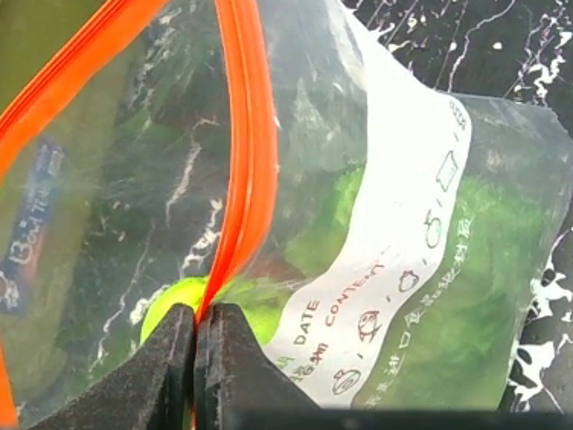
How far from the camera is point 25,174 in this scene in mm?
212

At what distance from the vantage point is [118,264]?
235 mm

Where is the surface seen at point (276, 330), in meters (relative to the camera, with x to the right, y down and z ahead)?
(-0.003, 0.029, 0.168)

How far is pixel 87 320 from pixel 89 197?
47 millimetres

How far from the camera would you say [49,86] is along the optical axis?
0.645ft

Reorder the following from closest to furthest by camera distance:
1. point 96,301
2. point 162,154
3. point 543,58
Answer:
1. point 162,154
2. point 96,301
3. point 543,58

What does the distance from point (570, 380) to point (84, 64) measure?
0.275m

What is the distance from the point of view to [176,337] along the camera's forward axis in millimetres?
120

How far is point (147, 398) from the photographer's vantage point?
0.089 meters

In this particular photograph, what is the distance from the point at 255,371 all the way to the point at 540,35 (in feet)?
1.175

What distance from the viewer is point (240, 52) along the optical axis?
0.142 m

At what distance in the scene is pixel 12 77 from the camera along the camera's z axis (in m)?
0.402

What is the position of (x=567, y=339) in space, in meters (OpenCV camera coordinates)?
(0.140, 0.063, 0.340)

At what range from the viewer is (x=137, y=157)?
0.705 feet

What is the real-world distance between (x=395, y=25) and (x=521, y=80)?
0.310 feet

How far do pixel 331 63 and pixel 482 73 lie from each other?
266 millimetres

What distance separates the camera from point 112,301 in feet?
0.785

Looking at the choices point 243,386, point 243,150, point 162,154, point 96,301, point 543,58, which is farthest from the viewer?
point 543,58

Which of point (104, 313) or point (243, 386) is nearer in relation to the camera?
point (243, 386)

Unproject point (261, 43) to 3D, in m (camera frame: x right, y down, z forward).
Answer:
(-0.006, -0.037, 0.145)

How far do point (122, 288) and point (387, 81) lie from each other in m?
0.120

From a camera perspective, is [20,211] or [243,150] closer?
[243,150]
